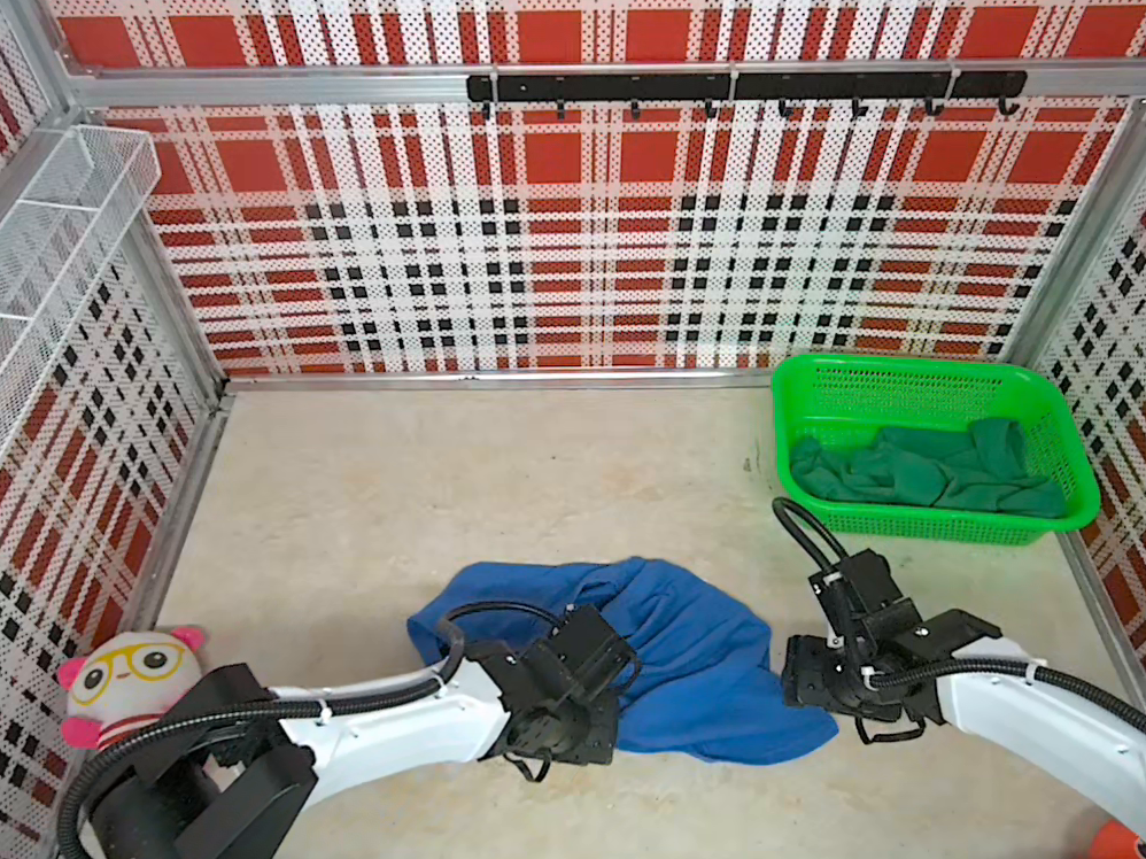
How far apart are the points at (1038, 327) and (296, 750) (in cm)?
110.4
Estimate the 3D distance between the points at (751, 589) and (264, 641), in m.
0.566
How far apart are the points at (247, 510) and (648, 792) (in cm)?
61.9
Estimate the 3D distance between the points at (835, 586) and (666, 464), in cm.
46.5
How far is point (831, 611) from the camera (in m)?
0.722
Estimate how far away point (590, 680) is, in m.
0.698
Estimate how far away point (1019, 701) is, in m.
0.554
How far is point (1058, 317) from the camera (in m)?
1.139
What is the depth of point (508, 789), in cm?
86.6
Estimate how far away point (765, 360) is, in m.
1.276
